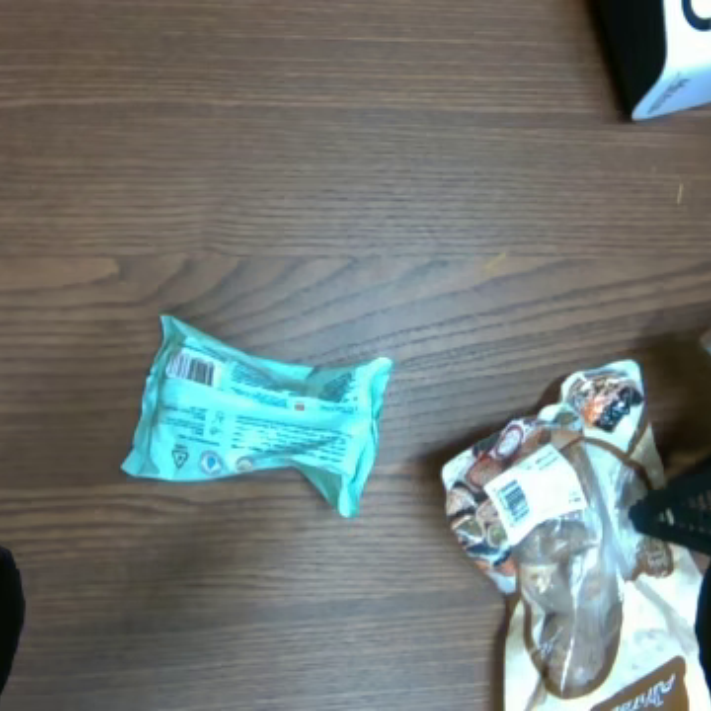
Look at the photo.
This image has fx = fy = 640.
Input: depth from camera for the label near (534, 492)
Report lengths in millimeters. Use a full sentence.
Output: The label near (534, 492) sits 351mm from the camera.
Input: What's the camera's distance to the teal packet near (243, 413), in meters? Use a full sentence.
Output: Seen from the camera, the teal packet near (243, 413) lies at a depth of 0.326m.
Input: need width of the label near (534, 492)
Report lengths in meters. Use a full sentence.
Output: The label near (534, 492) is approximately 0.034m in width.
